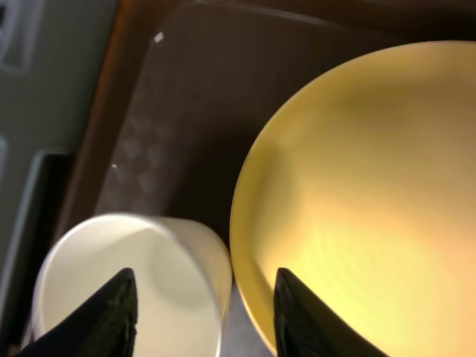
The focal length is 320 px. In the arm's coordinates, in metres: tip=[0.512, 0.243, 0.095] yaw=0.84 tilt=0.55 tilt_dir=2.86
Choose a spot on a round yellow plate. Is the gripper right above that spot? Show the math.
Round yellow plate: pixel (377, 200)
Where the gripper would land: (241, 251)
Gap right in the picture ≈ 0.070 m
Gap up in the picture ≈ 0.028 m
Picture right, in the arm's axes = (cos(yaw), sin(yaw)) = (cos(0.84), sin(0.84)) = (0.667, 0.745)
Picture up, in the arm's axes = (-sin(yaw), cos(yaw)) = (-0.745, 0.667)
Move = gap right · picture right + gap up · picture up = 0.070 · (0.667, 0.745) + 0.028 · (-0.745, 0.667) = (0.026, 0.071) m
Goal = tip + move = (0.512, 0.243) + (0.026, 0.071) = (0.538, 0.314) m
Distance to move = √(0.026² + 0.071²) = 0.076 m
Lined up (within 0.02 m)? 0.076 ≥ 0.02, so no
